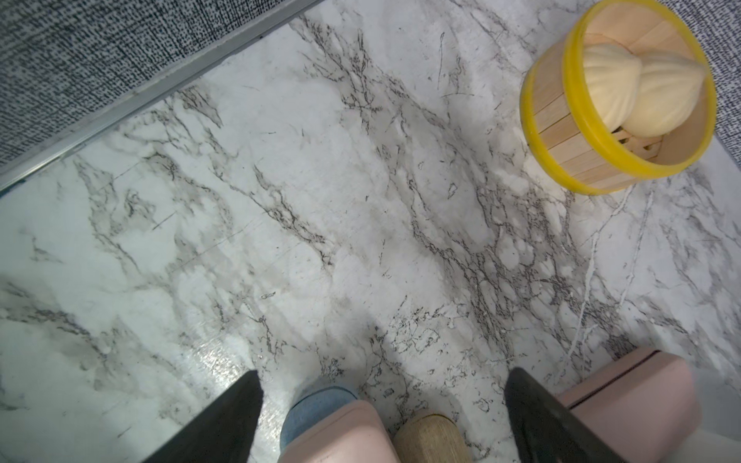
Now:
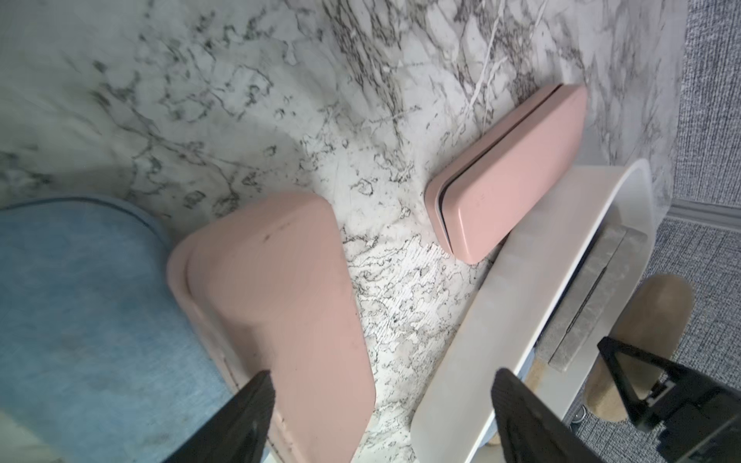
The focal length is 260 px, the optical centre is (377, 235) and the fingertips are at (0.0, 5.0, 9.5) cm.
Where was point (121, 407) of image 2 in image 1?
out of view
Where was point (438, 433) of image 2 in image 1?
out of view
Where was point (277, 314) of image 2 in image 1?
out of view
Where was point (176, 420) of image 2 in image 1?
out of view
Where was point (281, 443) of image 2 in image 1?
out of view
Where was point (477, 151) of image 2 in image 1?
[582, 393]
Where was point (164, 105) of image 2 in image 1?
[392, 344]
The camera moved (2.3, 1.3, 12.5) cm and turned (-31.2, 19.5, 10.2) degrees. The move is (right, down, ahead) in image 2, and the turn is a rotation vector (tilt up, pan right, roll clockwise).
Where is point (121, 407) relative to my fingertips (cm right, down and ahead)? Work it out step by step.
Same point in image 1: out of view, so can't triangulate
Estimated depth ≈ 9.8 cm
Right of the camera ≈ -9.7 cm
Down from the camera ≈ 6.1 cm
Offset = (right, down, depth) − fingertips = (-9.7, 6.1, 9.8) − (0.0, 5.0, 9.5) = (-9.7, 1.1, 0.3) cm
Between the fingers? no
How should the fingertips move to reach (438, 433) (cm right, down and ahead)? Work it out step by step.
Same point in image 1: out of view, so can't triangulate
Estimated depth ≈ 23.4 cm
Right of the camera ≈ 5.5 cm
Down from the camera ≈ 16.8 cm
Offset = (right, down, depth) − fingertips = (5.5, 16.8, 23.4) − (0.0, 5.0, 9.5) = (5.5, 11.8, 13.9) cm
Between the fingers? no
